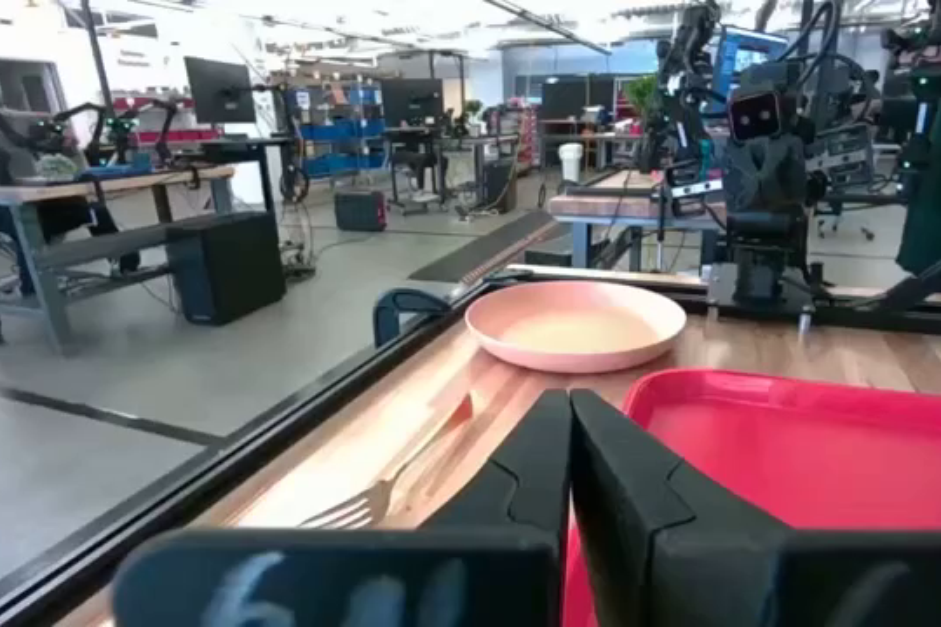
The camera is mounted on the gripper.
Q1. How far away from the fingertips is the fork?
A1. Close to 31.0 cm.

